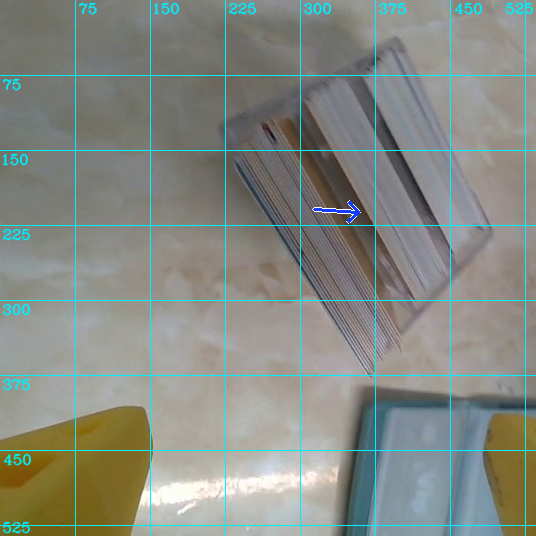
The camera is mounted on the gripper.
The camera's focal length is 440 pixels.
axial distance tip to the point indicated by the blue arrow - 0.09 meters
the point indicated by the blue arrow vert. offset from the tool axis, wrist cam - up by 0.02 meters
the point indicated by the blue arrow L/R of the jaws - right
